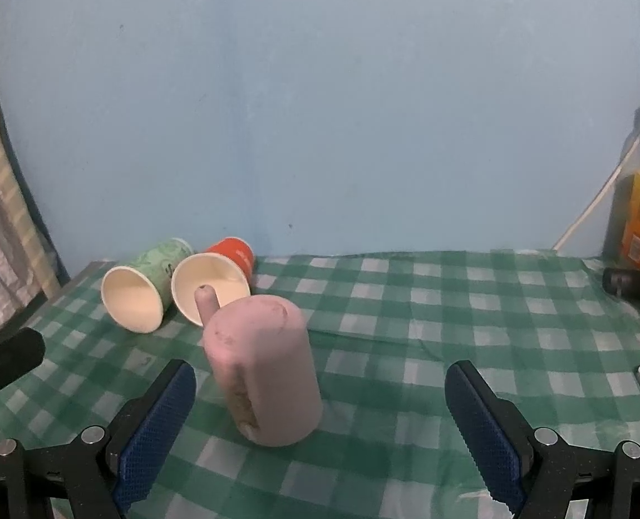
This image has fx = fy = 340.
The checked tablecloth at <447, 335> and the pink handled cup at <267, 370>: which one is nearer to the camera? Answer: Closer: the pink handled cup
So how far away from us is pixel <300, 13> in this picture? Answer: 32.7 cm.
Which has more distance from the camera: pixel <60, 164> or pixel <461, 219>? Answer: Probably pixel <60, 164>.
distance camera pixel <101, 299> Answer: Close to 43.6 cm.
